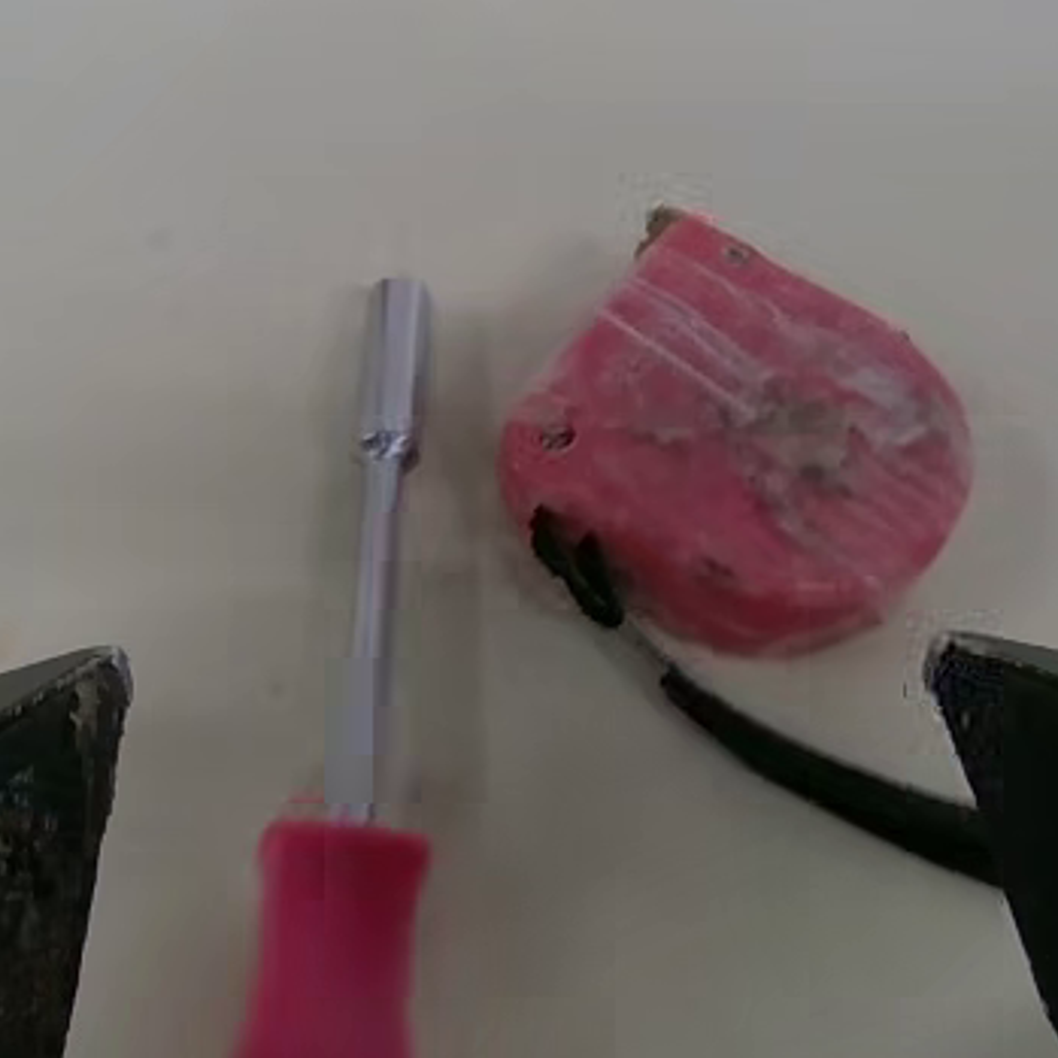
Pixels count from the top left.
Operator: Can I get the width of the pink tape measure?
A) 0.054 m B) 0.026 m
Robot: A) 0.054 m
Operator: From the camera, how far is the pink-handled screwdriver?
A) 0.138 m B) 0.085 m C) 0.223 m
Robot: A) 0.138 m
